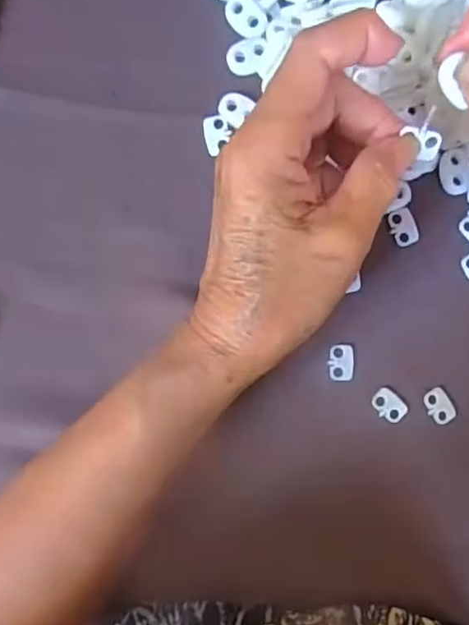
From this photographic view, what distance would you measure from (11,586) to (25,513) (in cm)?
3.1

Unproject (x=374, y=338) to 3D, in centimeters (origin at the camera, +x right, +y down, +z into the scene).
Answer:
(7.4, 1.5, 30.7)

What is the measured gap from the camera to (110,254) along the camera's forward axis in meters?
0.317

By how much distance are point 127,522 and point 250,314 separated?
109mm

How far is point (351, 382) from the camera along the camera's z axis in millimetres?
304

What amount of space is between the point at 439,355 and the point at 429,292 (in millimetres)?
33

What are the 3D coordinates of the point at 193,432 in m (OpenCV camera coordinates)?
(-0.017, 0.052, 0.247)

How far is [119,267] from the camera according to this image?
1.043ft

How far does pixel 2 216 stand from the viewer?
31.8 cm

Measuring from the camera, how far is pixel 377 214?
0.232m

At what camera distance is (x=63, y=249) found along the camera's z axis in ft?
1.040

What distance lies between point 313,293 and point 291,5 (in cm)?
16.3

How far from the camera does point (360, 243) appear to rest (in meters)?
0.228

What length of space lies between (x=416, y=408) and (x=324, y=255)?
0.122m

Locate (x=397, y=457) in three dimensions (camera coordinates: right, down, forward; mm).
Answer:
(87, 78, 300)

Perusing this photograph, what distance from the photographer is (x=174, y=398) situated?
242 mm

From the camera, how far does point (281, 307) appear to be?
22.7 cm
